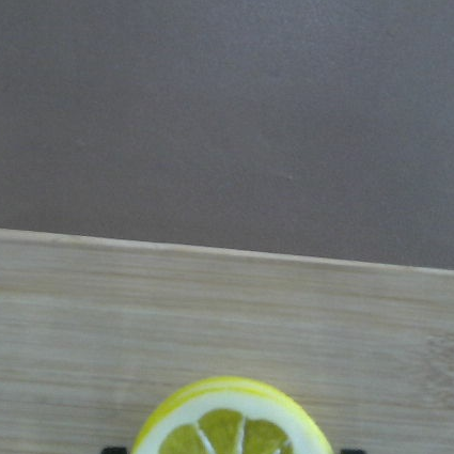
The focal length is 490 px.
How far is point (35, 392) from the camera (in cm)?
14.9
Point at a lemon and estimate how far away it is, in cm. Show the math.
Pixel: (220, 418)
Endpoints: (149, 418), (310, 418)
Span in the image = 310 - 149 = 161 px
Physical span ≈ 4.2 cm
Depth = focal length * physical span / span in the image = 490 * 4.2 / 161 = 12.8 cm
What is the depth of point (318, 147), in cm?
18.2
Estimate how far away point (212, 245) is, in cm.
17.7
